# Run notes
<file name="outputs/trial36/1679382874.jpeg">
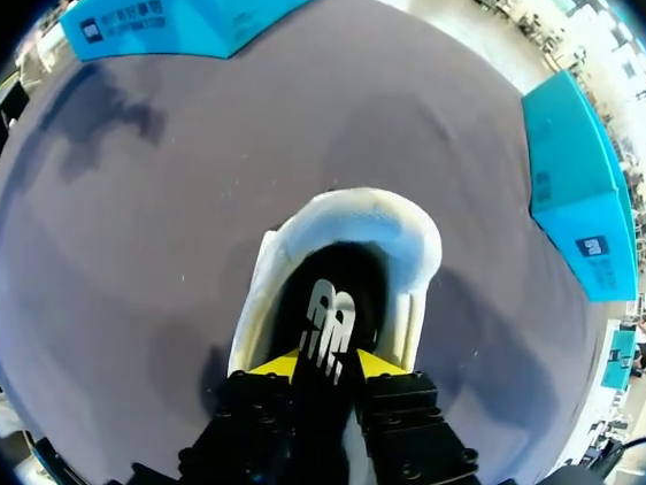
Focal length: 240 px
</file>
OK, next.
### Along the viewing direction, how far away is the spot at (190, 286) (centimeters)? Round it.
15 centimetres

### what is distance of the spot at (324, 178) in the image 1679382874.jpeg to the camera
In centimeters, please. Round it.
19 centimetres

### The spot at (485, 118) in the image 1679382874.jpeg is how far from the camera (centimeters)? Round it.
24 centimetres

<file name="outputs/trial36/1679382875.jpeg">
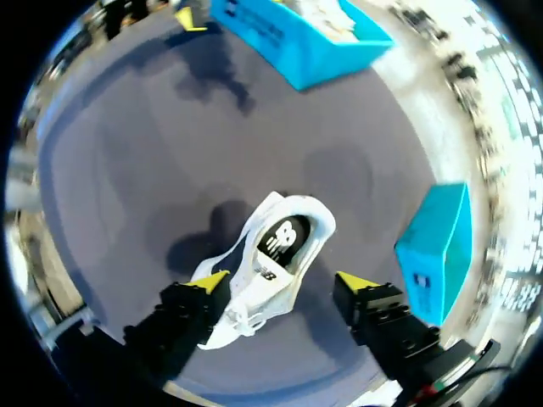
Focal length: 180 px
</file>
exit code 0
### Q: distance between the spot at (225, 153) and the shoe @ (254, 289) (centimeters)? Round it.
20 centimetres

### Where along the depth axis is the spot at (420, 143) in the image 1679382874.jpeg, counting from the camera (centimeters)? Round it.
21 centimetres

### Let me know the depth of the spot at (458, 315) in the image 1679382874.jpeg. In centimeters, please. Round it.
19 centimetres

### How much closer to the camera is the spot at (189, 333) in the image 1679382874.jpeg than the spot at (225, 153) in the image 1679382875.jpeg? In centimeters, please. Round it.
11 centimetres

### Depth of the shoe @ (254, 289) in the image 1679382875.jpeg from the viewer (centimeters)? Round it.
18 centimetres

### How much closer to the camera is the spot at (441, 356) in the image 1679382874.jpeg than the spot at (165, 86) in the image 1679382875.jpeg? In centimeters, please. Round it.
4 centimetres

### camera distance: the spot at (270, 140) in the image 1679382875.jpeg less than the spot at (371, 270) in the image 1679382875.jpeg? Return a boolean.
True

